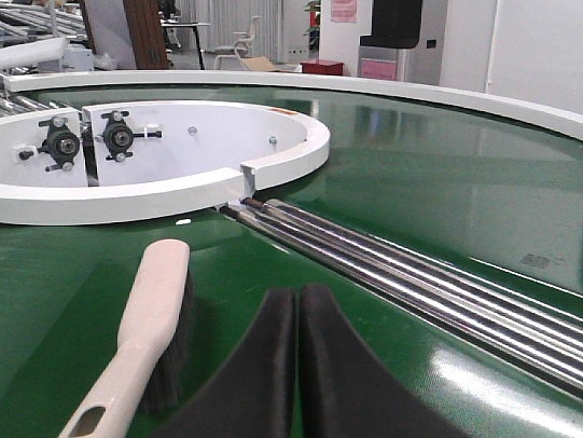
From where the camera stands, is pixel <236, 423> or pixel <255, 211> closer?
Pixel <236, 423>
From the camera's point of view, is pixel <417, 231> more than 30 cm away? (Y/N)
Y
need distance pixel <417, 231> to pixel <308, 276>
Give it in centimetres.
17.2 cm
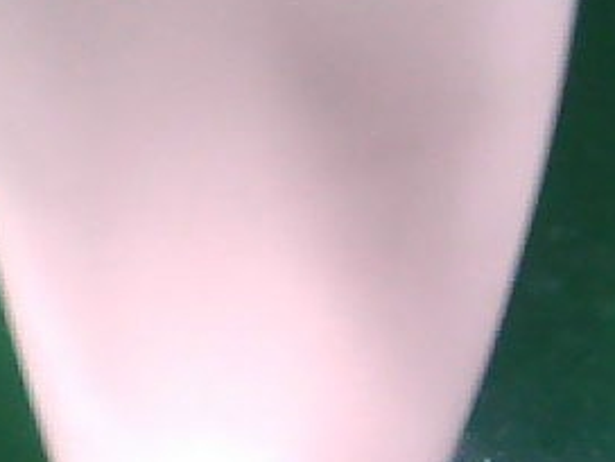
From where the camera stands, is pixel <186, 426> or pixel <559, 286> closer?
Pixel <186, 426>
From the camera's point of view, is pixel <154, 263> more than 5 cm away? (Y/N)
Y
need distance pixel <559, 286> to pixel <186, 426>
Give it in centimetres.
6.8 cm
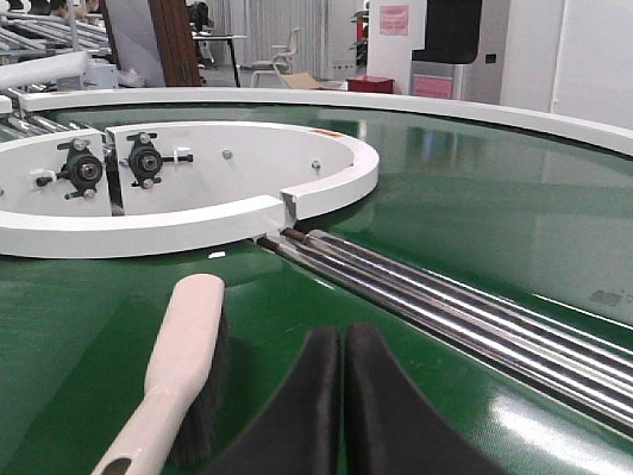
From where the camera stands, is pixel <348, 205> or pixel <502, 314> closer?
Pixel <502, 314>
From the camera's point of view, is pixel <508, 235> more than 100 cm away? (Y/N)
N
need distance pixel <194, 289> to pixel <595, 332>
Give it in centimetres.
32.8 cm
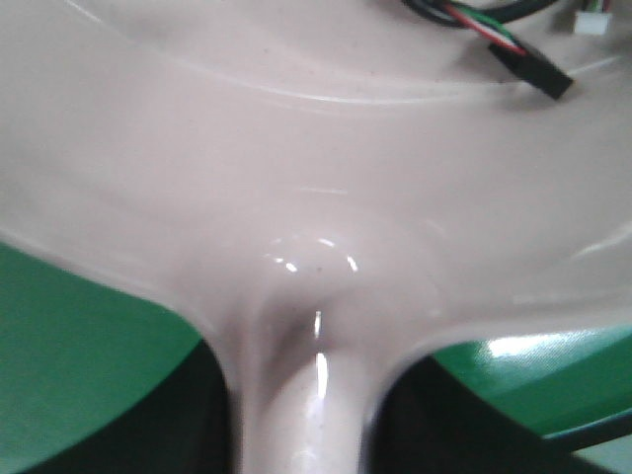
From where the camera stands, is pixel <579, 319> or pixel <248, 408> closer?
Pixel <248, 408>
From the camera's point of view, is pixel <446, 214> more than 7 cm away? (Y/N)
Y
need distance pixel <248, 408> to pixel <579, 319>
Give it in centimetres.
12.4 cm
